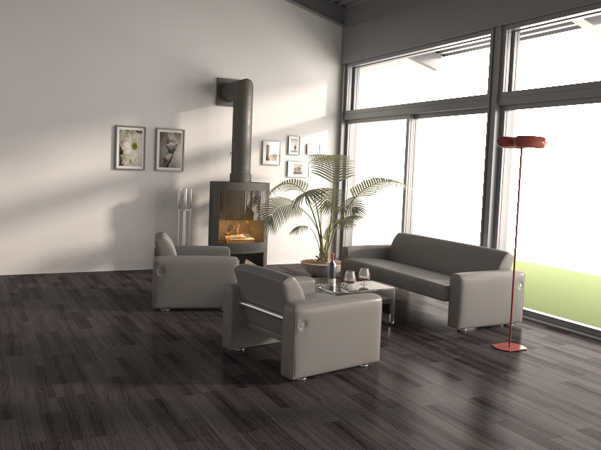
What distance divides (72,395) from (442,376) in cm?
252

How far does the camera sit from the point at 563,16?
6068mm

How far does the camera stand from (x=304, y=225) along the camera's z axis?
9.60 m

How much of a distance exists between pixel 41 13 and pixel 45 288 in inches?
133

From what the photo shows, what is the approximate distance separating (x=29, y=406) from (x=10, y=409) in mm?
100

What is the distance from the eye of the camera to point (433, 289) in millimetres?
6022

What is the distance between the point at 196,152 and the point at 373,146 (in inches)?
116

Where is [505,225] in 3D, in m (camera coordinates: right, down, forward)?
(2.29, 0.00, 7.06)

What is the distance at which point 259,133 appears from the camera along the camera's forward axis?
9110 millimetres

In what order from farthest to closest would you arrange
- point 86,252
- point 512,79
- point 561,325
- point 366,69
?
point 366,69, point 86,252, point 512,79, point 561,325

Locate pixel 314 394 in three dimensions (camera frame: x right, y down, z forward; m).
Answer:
(0.09, 1.10, 4.11)

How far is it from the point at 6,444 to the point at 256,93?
21.7ft

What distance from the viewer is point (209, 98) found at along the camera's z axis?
8703 mm

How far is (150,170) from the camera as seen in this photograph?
8425 mm

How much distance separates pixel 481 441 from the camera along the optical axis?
3.50 meters

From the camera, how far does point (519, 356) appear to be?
516 cm

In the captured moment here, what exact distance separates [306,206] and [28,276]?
13.2 feet

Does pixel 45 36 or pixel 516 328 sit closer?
pixel 516 328

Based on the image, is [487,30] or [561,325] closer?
[561,325]

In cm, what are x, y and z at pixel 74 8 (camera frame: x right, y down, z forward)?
(-283, -273, 777)

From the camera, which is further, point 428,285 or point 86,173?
point 86,173

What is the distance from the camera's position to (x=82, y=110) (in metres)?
7.94

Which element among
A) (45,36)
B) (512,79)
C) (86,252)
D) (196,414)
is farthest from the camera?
(86,252)
